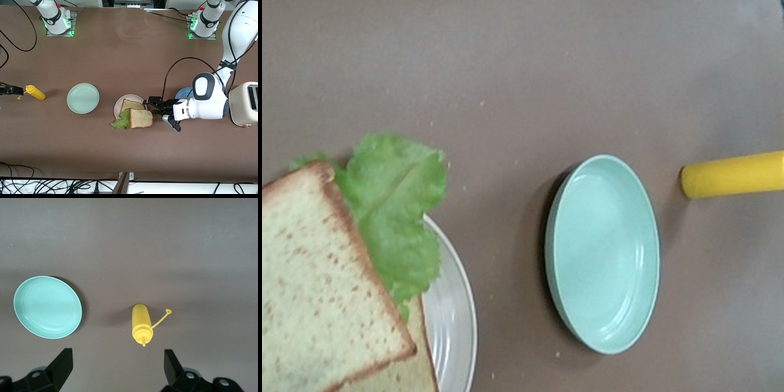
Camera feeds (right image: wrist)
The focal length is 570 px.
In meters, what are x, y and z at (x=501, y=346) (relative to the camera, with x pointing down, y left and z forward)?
(0.127, 0.019, 0.469)

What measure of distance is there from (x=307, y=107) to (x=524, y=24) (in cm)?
25.1

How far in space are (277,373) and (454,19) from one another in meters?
0.31

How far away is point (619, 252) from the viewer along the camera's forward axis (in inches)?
24.04

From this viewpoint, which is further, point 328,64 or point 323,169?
point 328,64

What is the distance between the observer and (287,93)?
349mm

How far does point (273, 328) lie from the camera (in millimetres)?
275

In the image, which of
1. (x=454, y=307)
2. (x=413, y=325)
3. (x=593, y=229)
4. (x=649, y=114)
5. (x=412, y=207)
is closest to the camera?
(x=412, y=207)

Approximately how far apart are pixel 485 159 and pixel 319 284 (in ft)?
0.71

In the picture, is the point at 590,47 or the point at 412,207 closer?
the point at 412,207

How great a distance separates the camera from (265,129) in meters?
0.34

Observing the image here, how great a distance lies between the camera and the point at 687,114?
816mm

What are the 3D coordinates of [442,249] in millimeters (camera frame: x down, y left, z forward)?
(39, 58, 402)

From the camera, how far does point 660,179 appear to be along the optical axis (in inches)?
28.73

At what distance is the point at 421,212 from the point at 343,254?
0.07 metres

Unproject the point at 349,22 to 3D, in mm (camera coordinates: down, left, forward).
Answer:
(-117, 118, 392)

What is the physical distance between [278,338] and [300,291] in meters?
0.03

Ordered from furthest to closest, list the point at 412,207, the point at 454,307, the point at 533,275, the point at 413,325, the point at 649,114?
the point at 649,114
the point at 533,275
the point at 454,307
the point at 413,325
the point at 412,207

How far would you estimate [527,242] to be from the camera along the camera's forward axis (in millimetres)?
510

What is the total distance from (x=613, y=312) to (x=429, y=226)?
0.896 ft

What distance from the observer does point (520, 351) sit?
48.6cm

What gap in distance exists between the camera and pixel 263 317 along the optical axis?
10.75 inches
